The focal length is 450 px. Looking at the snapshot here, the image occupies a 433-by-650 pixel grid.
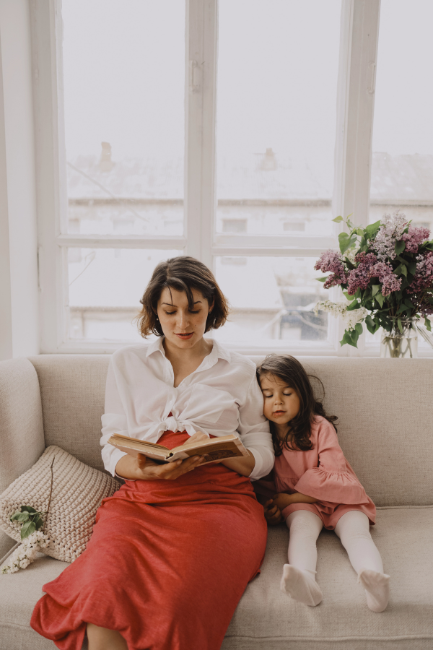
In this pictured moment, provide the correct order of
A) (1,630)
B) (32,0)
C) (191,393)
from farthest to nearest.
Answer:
(32,0) > (191,393) > (1,630)

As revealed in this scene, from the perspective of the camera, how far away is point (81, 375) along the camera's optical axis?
1.64m

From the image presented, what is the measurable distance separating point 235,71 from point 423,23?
0.95 m

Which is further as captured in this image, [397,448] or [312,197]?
[312,197]

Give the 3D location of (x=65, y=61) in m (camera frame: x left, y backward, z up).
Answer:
(0.72, -2.15, 1.26)

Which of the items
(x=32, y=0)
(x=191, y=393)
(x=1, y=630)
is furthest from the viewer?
(x=32, y=0)

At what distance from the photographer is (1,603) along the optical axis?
1083 mm

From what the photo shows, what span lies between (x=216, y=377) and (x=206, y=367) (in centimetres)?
5

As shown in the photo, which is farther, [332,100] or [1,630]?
[332,100]

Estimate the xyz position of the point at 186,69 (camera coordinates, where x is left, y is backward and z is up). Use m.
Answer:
(0.14, -2.10, 1.20)

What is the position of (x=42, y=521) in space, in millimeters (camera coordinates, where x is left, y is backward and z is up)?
(492, -1266, -555)

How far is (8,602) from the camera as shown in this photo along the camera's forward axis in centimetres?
108

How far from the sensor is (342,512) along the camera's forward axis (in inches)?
55.3

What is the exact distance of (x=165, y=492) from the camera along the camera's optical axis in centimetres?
127

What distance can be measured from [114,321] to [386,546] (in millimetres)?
1569

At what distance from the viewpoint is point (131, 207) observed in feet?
7.32

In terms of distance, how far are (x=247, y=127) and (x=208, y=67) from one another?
0.32 m

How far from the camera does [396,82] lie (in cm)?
218

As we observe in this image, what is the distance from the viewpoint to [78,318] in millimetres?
2307

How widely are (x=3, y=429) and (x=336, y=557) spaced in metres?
1.07

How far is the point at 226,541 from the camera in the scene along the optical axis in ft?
3.78

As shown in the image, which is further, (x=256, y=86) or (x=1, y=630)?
(x=256, y=86)

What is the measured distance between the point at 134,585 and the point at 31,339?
4.65ft
